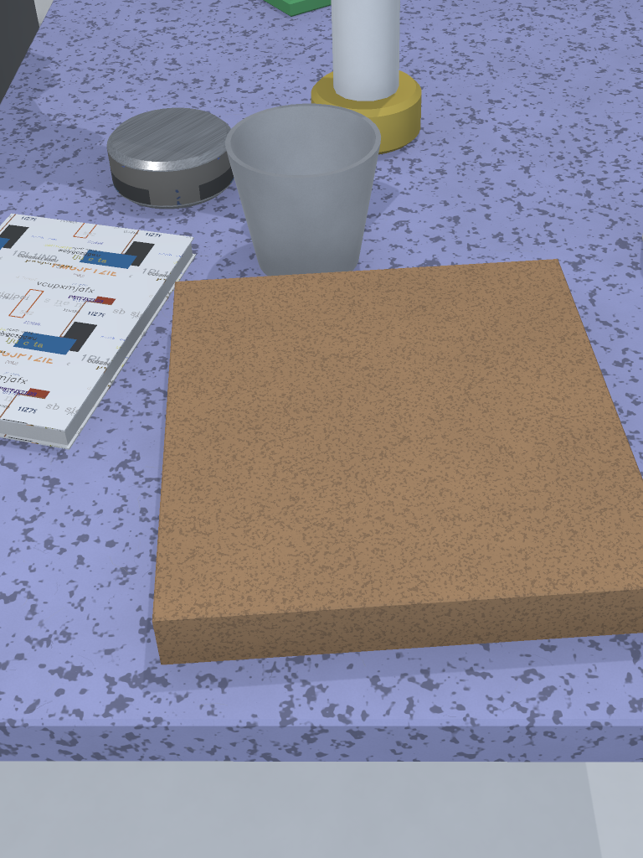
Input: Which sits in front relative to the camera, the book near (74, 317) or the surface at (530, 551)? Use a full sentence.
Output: Out of the book near (74, 317) and the surface at (530, 551), closest to the camera is the surface at (530, 551).
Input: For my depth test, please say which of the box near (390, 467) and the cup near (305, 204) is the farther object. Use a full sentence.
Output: Ranking the box near (390, 467) and the cup near (305, 204) by depth, the farther comes out as the cup.
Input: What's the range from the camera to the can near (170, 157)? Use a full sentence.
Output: The camera is separated from the can near (170, 157) by 29.1 inches.
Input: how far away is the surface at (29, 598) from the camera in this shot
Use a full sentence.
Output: The camera is separated from the surface at (29, 598) by 20.1 inches.
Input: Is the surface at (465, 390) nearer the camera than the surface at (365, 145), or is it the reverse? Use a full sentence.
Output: Measured from the camera, the closer of the surface at (465, 390) and the surface at (365, 145) is the surface at (465, 390).
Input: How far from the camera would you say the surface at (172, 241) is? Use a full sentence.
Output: From the lens, the surface at (172, 241) is about 27.7 inches away.
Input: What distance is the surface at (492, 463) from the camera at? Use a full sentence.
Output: The distance between the lens and the surface at (492, 463) is 20.6 inches.
